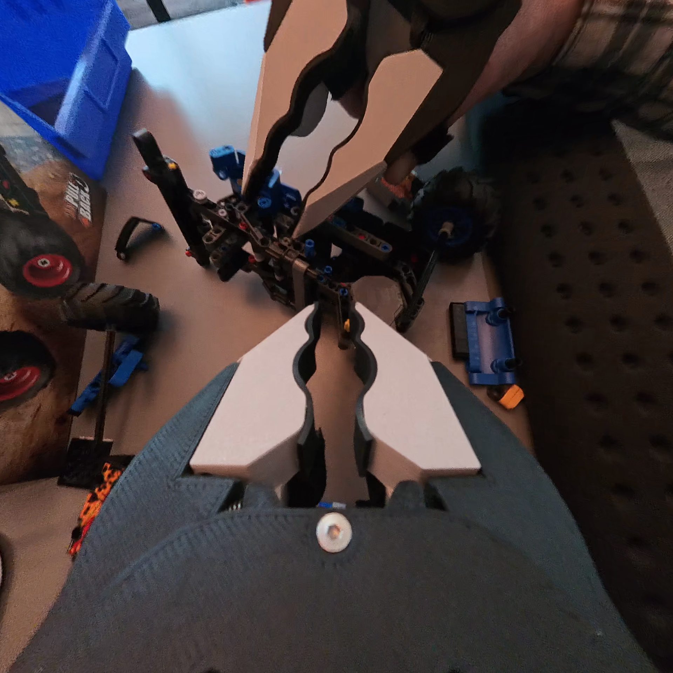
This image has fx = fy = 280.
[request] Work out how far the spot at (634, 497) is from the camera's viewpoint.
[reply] It's about 13.6 cm away.
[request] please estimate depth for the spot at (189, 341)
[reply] 22.0 cm.
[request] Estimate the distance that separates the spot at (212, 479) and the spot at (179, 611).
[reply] Roughly 2.3 cm in a straight line.
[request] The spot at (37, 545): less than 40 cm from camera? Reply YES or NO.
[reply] YES
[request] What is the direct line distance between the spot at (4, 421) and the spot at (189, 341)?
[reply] The distance is about 11.2 cm.
